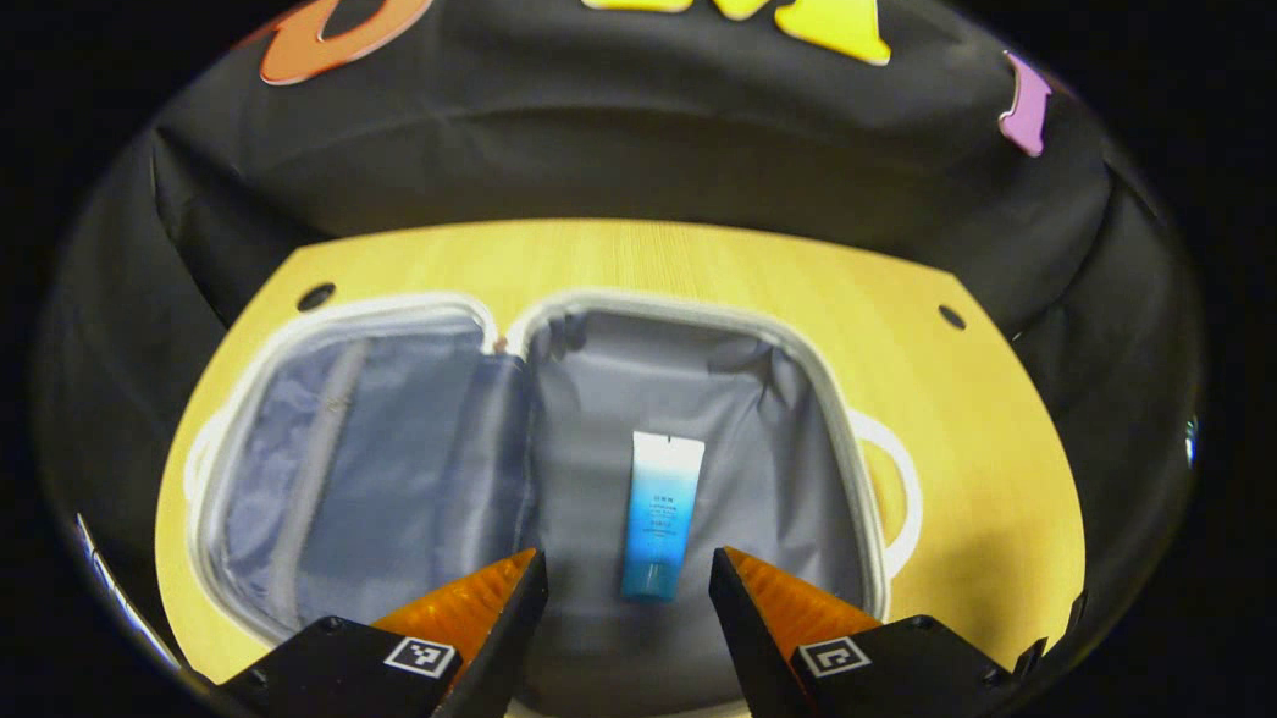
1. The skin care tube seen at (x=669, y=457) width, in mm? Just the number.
35
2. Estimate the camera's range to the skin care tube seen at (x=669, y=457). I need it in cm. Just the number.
23
